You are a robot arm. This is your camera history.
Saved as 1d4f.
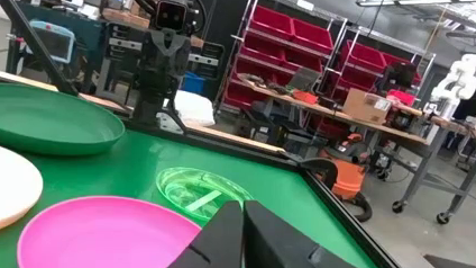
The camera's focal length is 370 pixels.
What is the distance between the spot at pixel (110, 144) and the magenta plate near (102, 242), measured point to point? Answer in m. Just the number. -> 0.23
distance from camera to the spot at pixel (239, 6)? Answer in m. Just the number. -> 4.04
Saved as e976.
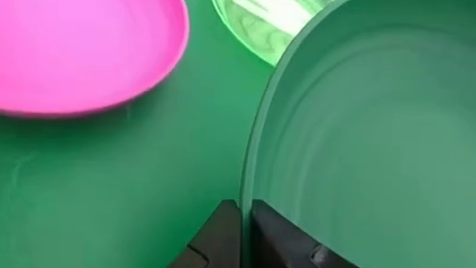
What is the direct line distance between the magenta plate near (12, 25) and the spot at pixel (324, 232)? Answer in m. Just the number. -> 0.22
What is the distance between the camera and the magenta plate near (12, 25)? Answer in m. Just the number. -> 0.22
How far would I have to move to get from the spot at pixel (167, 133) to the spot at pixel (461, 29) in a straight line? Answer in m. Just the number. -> 0.17
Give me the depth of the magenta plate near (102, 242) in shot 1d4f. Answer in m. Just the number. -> 0.35
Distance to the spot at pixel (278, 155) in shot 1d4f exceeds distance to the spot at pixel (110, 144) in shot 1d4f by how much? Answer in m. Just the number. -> 0.31
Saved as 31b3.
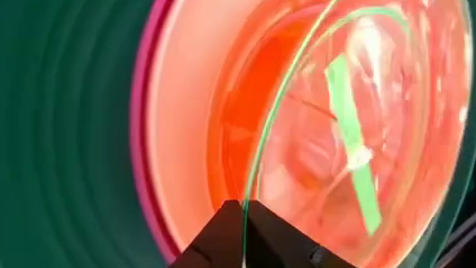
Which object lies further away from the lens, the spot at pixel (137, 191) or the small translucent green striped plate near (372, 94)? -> small translucent green striped plate near (372, 94)
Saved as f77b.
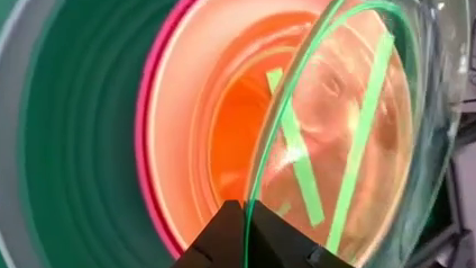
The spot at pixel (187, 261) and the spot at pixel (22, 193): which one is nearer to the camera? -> spot at pixel (187, 261)
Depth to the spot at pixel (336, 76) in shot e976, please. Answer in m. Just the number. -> 0.17
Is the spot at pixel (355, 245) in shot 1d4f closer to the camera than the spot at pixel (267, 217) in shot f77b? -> No.
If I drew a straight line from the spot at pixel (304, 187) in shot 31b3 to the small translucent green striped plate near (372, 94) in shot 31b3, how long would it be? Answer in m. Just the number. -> 0.06
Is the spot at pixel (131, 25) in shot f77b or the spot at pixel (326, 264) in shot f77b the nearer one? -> spot at pixel (326, 264) in shot f77b
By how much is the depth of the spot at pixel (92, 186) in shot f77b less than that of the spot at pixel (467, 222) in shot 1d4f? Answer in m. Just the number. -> 3.92
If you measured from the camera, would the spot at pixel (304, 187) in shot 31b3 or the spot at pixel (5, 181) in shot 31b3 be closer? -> spot at pixel (5, 181) in shot 31b3
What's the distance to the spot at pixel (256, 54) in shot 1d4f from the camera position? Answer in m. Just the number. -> 3.91
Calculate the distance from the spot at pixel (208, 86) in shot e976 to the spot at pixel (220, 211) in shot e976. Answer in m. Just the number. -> 0.19
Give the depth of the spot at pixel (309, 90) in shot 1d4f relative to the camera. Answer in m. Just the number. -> 3.63
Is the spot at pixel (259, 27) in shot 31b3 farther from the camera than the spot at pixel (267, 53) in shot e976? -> No.
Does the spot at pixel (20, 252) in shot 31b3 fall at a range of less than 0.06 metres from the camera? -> No.
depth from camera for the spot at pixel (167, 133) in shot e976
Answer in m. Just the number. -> 0.23
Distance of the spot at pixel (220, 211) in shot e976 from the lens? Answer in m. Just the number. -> 0.10
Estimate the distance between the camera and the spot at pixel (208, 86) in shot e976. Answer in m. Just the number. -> 0.27
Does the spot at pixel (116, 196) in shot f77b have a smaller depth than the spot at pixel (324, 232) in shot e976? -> No.
